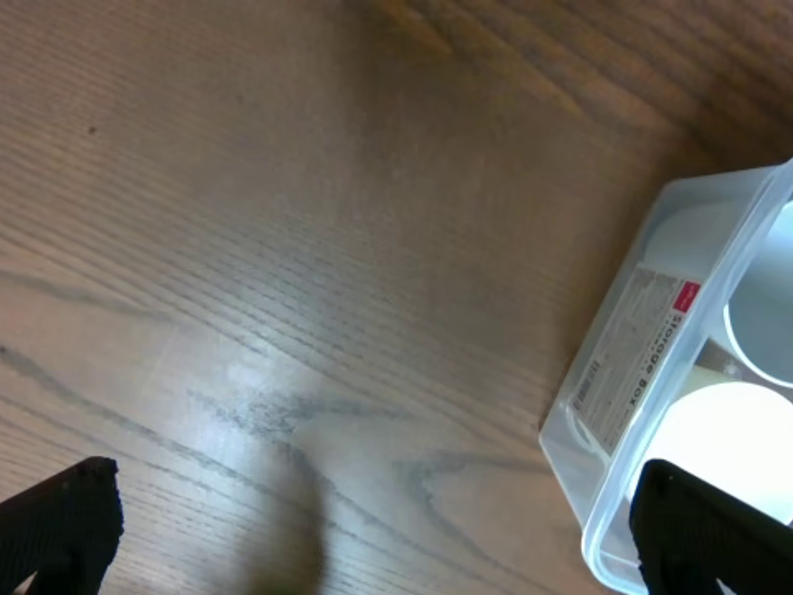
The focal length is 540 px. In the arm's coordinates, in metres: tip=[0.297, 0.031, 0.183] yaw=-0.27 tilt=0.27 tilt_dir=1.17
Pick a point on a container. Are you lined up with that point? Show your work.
Container: pixel (646, 344)
Going straight down, the gripper lands at: (354, 292)
Gap right in the image ≈ 0.121 m
Gap up in the image ≈ -0.008 m
Image right, in the arm's axes = (cos(yaw), sin(yaw)) = (cos(-0.27), sin(-0.27)) = (0.964, -0.267)
Image up, in the arm's axes = (-sin(yaw), cos(yaw)) = (0.267, 0.964)
Move = gap right × image right + gap up × image up = 0.121 × (0.964, -0.267) + (-0.008) × (0.267, 0.964) = (0.115, -0.040) m
New position = tip + move = (0.297, 0.031) + (0.115, -0.040) = (0.412, -0.009) m
Distance to move = √(0.115² + (-0.040)²) = 0.122 m
Lined up (within 0.02 m)? 0.122 ≥ 0.02, so no
